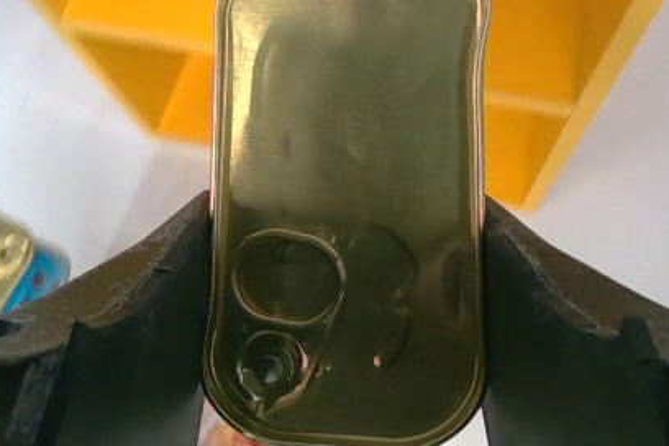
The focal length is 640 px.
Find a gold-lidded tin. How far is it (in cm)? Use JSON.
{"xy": [345, 332], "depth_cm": 12.0}
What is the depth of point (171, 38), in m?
0.399
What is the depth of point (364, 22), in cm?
12.8
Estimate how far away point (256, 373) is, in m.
0.119
